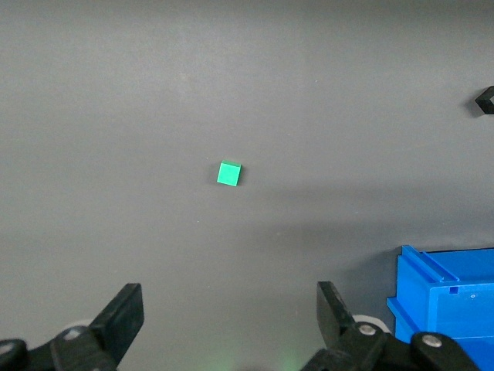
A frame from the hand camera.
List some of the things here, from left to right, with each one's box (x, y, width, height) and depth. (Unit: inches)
green cube: [217, 161, 25, 25]; 21.1 in
blue plastic bin: [387, 246, 107, 125]; 24.4 in

